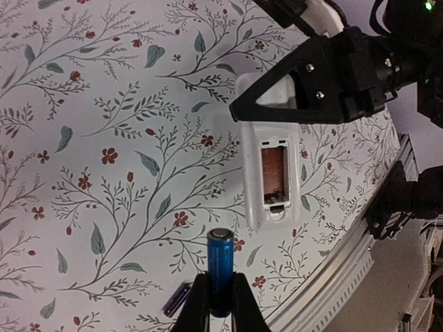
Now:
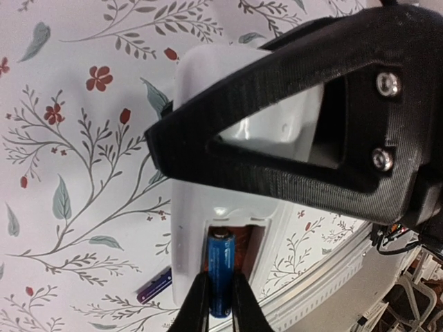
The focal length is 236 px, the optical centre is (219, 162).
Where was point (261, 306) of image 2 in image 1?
[278, 314]
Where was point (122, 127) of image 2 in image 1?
[129, 184]
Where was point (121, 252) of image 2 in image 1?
[145, 274]
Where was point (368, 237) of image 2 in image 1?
[367, 232]
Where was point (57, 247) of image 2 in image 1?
[96, 277]
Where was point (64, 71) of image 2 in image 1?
[86, 155]
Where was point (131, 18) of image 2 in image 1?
[120, 114]
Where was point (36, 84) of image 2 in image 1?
[69, 165]
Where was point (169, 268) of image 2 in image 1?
[184, 283]
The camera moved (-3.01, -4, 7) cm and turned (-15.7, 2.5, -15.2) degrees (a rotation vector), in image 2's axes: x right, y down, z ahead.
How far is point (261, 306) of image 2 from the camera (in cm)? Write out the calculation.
In image 1: (278, 314)
Lens distortion: too large to triangulate
Depth by eye ≈ 25.9 cm
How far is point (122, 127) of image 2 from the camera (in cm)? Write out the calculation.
In image 1: (129, 184)
Lens distortion: too large to triangulate
Depth by eye ≈ 14.0 cm
